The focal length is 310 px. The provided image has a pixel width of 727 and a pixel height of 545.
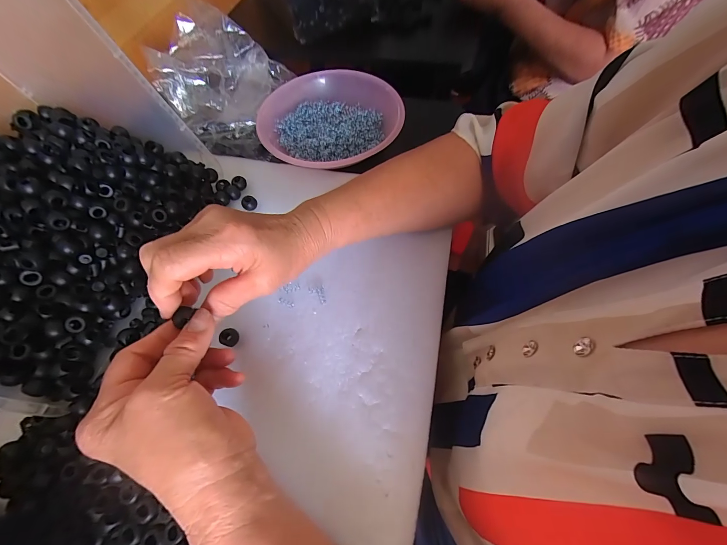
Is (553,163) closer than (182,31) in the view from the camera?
Yes

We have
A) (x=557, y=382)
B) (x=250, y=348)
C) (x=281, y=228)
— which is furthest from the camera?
(x=250, y=348)

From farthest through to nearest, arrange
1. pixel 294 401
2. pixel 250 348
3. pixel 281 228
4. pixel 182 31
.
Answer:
pixel 182 31 → pixel 250 348 → pixel 294 401 → pixel 281 228

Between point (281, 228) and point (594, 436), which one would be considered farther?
point (281, 228)

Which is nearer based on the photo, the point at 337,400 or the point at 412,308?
the point at 337,400

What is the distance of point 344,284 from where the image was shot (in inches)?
12.76

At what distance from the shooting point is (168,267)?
191 mm

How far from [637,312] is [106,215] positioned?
443 millimetres

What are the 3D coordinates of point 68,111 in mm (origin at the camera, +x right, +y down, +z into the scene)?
(-316, -172, 336)

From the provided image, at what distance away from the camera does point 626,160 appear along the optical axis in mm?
199

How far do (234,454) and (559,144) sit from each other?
31.3 cm

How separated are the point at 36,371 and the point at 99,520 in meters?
0.128

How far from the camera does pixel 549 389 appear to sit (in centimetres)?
20.6

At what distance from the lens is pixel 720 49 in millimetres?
162

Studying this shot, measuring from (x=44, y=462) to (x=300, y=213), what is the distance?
0.286 meters

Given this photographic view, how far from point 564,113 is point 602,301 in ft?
0.506

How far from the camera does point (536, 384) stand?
214 millimetres

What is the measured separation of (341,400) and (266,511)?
102 millimetres

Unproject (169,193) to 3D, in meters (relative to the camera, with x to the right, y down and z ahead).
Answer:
(-0.211, -0.086, 0.340)

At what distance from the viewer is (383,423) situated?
26.3 cm

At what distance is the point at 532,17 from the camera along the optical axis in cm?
51.0

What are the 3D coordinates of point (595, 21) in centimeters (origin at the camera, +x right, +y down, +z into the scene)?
(37.0, -40.1, 50.1)

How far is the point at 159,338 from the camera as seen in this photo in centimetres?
22.1
